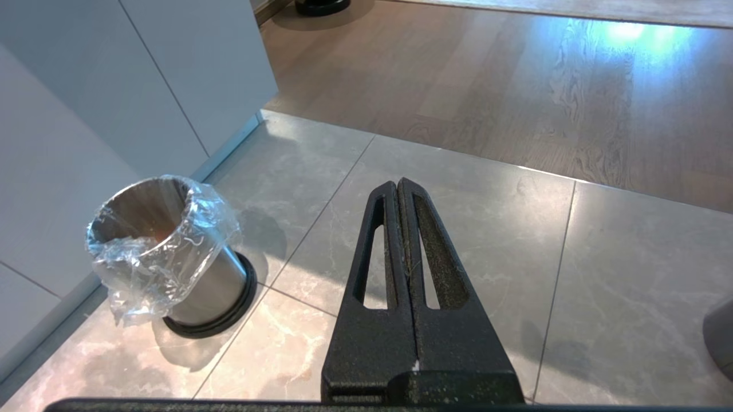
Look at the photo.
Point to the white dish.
I can't spot any white dish.
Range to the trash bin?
~58cm
